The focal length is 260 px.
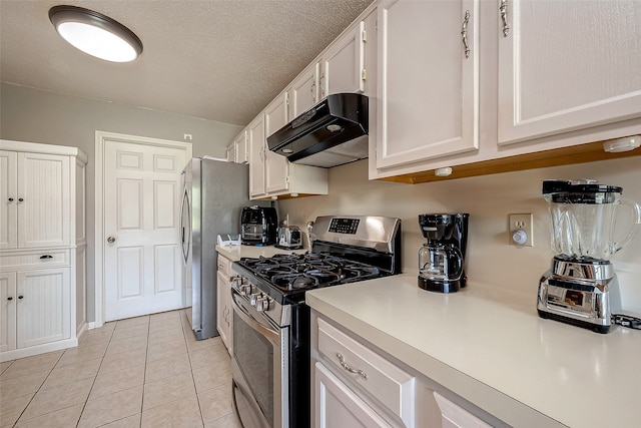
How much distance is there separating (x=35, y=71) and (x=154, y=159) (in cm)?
117

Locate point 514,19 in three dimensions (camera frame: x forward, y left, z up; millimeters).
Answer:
(719, -532, 533)

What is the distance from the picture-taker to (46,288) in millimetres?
2295

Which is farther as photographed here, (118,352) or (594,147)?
(118,352)

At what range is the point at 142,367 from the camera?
2.06m

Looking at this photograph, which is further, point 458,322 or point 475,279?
point 475,279

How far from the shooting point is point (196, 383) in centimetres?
187

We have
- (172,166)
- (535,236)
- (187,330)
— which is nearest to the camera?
(535,236)

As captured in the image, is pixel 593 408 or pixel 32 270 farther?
pixel 32 270

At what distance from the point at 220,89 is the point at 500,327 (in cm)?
276

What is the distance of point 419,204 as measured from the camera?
1.36m

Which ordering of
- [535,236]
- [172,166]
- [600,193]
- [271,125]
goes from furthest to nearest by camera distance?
[172,166] > [271,125] > [535,236] > [600,193]

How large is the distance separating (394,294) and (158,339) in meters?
2.55

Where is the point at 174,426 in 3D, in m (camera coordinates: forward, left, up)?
(1.49, 0.83, -1.21)

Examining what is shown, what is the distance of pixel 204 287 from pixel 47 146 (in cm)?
178

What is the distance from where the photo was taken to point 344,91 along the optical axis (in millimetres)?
1355

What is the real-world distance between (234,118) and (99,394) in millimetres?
2905

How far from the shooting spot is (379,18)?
1.14 meters

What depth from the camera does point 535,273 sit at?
942mm

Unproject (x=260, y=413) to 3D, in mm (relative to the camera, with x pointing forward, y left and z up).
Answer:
(1178, 268, -896)

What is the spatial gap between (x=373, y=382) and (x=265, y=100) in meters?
2.75

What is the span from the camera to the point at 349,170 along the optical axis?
6.18ft

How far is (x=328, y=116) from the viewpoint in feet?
3.82
